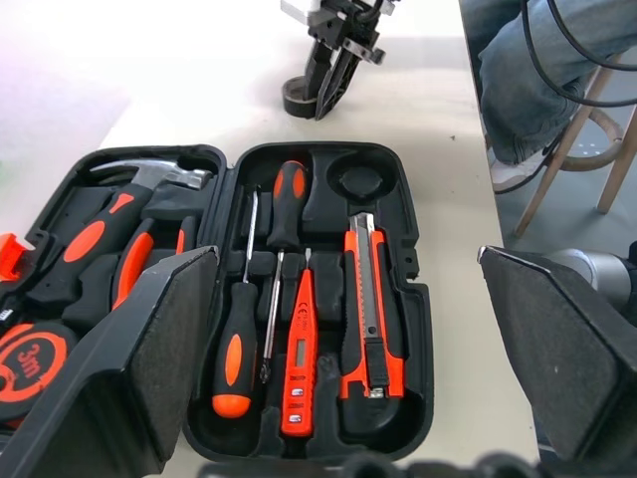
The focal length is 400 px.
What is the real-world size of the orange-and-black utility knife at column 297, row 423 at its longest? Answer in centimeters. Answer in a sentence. Based on the photo, the length of the orange-and-black utility knife at column 297, row 423 is estimated at 9.9 cm.
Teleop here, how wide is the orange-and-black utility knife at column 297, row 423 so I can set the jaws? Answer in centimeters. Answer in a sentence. Measured across, the orange-and-black utility knife at column 297, row 423 comes to 1.7 cm.
